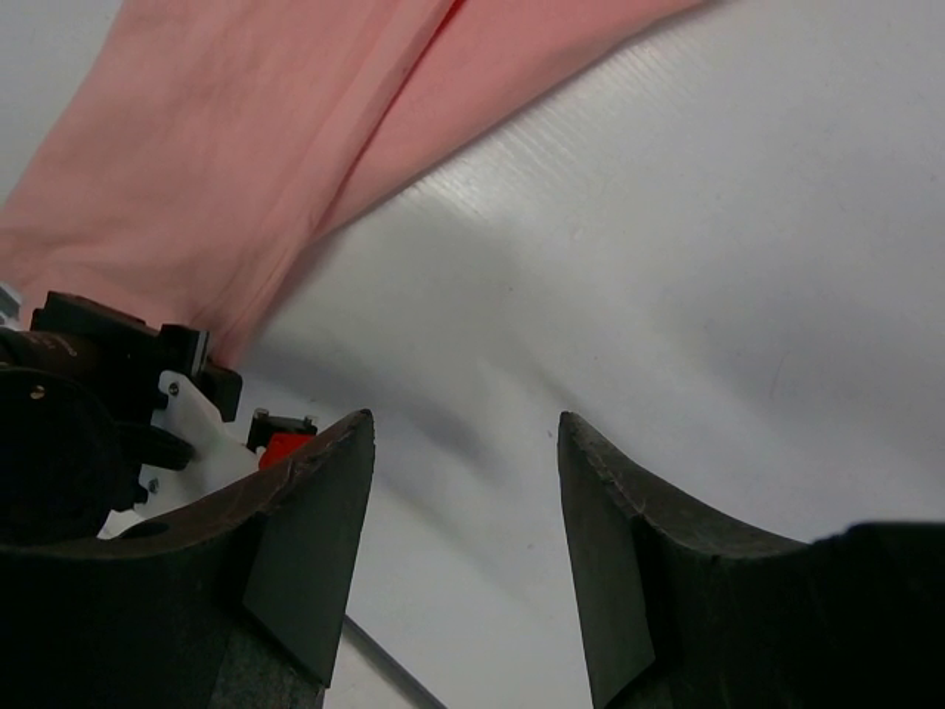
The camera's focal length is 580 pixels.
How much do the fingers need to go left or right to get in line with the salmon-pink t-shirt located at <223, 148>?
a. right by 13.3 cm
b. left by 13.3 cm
b
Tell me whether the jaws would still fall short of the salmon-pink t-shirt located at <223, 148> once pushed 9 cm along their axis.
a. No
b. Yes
b
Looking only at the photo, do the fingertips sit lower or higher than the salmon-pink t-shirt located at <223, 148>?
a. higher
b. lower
b
